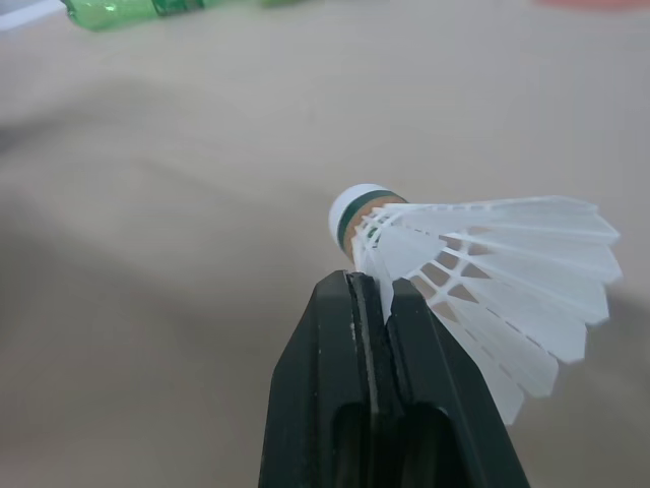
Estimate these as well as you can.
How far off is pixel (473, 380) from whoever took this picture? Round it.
approximately 0.06 m

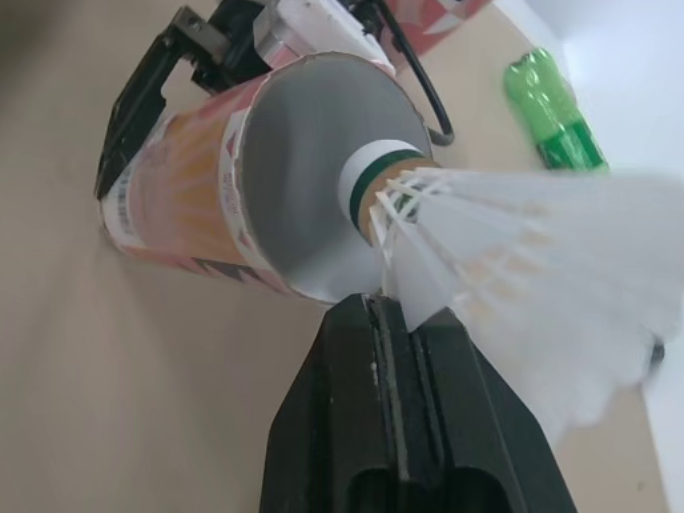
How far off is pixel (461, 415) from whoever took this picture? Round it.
approximately 0.06 m

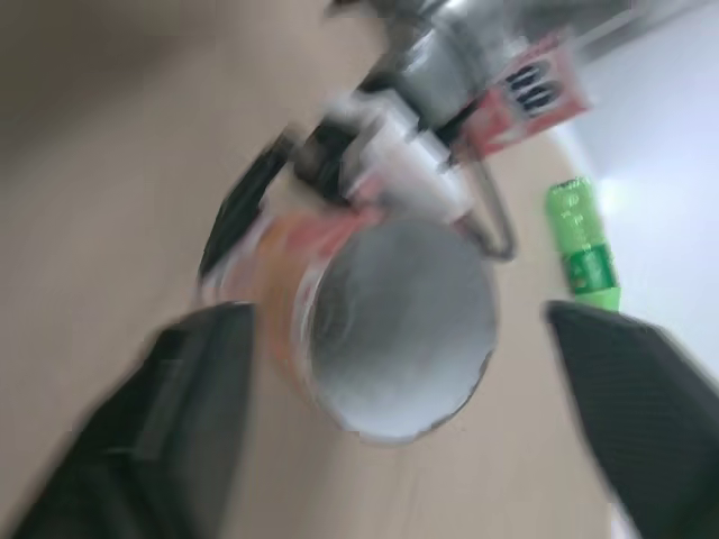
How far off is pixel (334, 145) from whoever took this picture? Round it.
approximately 0.20 m

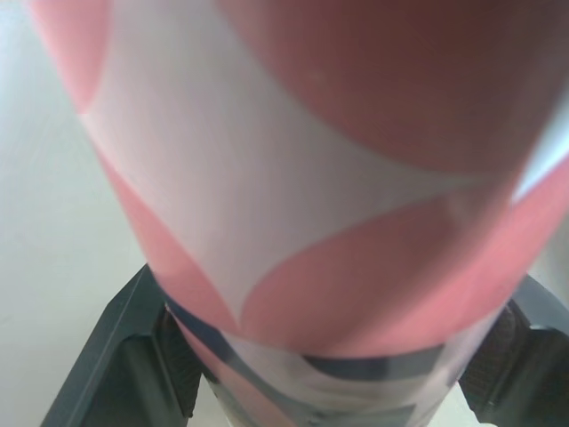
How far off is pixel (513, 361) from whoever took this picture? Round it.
approximately 0.06 m

